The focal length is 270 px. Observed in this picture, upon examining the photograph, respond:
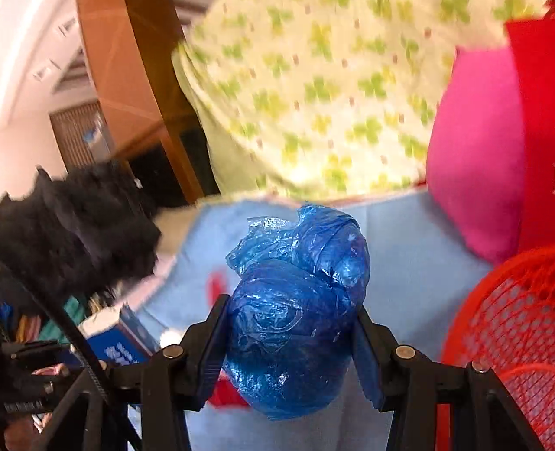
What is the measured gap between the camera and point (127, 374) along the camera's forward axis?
6.4cm

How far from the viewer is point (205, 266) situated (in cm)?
65.5

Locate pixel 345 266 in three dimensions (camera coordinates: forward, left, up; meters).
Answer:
(0.105, -0.027, -0.017)

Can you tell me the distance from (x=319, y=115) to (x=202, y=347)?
3.024 feet

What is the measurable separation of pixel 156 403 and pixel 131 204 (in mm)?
998

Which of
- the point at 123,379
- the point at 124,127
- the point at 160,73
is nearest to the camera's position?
the point at 123,379

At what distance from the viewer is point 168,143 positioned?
979 mm

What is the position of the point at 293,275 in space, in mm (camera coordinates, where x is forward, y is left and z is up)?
(105, -6, -20)

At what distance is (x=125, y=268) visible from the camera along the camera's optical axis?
0.697m

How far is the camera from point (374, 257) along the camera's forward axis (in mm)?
443

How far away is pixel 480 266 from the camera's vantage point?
312mm

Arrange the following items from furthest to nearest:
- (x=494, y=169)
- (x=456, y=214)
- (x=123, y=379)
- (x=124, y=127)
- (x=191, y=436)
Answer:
(x=124, y=127)
(x=456, y=214)
(x=494, y=169)
(x=191, y=436)
(x=123, y=379)

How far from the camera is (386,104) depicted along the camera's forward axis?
0.772 metres

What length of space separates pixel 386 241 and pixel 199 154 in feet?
2.991

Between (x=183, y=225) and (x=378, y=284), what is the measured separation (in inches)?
27.06

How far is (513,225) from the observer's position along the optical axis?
10.10 inches

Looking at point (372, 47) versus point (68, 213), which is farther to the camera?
point (372, 47)

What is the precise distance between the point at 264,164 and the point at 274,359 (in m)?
0.866

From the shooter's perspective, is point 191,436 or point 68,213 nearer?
point 191,436

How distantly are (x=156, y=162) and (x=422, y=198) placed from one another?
3.355 ft

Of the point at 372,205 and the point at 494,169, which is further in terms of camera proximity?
the point at 372,205

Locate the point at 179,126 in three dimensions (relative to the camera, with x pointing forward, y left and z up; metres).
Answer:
(1.009, 0.412, 0.413)

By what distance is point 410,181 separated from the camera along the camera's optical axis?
71.1cm
